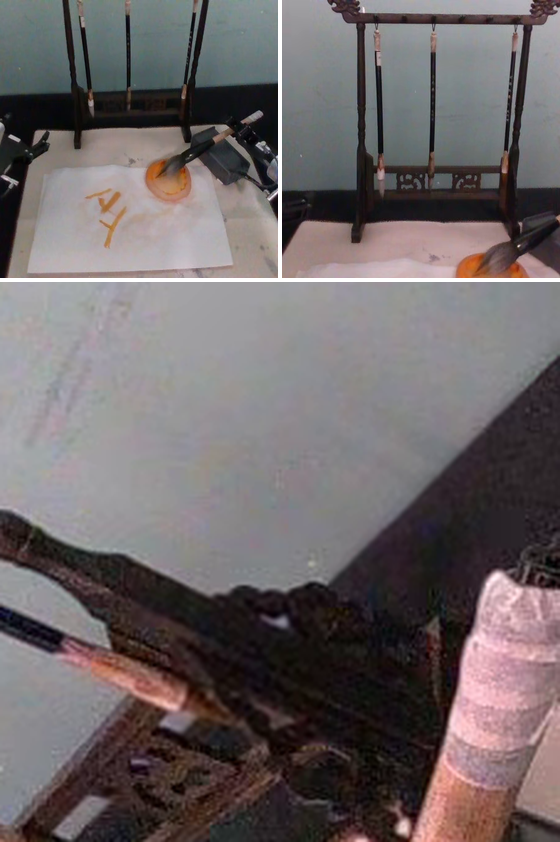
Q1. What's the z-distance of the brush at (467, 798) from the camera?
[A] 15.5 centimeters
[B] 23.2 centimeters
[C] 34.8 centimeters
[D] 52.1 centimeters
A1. [A] 15.5 centimeters

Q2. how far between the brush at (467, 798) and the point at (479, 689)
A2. 2.4 centimeters.

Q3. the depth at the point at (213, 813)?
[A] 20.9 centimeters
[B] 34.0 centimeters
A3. [B] 34.0 centimeters

